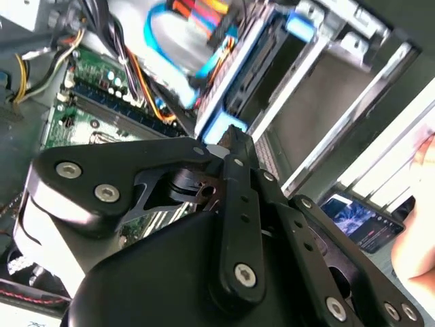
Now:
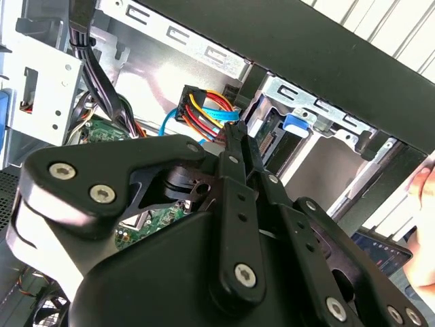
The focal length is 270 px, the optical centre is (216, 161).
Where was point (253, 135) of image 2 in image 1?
[251, 41]
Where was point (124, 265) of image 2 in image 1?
on the gripper
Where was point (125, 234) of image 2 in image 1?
hidden
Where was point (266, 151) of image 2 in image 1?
[264, 60]
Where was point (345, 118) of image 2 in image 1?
[356, 12]
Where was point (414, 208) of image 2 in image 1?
[412, 176]
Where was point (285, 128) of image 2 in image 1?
[287, 28]
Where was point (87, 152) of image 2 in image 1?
on the gripper
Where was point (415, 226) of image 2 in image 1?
[412, 196]
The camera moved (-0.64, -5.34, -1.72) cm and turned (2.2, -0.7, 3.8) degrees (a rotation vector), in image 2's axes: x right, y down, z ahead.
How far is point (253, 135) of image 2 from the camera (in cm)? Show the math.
Match in image 1: (251, 41)
Lens distortion: small
Corrected for the turn = (251, 41) rotated by (-2.2, 0.7, -3.8) degrees = (246, 51)
Disparity in y = 51 - 135 = -84 px
Pixels from centre = 51 - 161 = -110 px
Depth = (focal length * move down - pixels from centre * move ahead) / disparity = (270 * (-5.34) - (-110) * (-1.72)) / (-84) = (-1441.8 - 189.2) / (-84) = -1631 / (-84) = 19.4 cm
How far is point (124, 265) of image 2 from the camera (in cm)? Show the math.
Match in image 1: it moves with the camera, so can't triangulate
Depth by eye: about 6.1 cm
